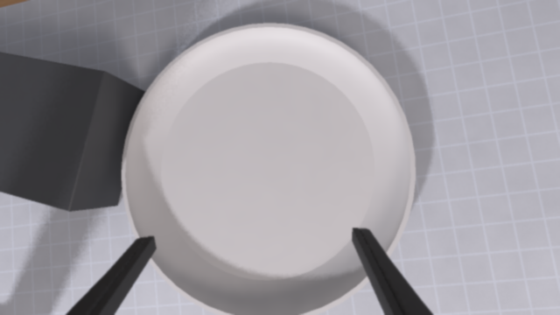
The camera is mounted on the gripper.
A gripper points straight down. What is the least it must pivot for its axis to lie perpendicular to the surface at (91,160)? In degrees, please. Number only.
90
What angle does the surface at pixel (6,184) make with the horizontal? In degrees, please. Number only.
0
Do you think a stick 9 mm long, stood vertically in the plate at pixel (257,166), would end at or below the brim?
Yes.
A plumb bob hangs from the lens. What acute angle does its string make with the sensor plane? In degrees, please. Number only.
80
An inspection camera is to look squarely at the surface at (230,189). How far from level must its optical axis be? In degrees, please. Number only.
90
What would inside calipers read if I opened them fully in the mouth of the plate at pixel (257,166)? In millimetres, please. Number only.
230
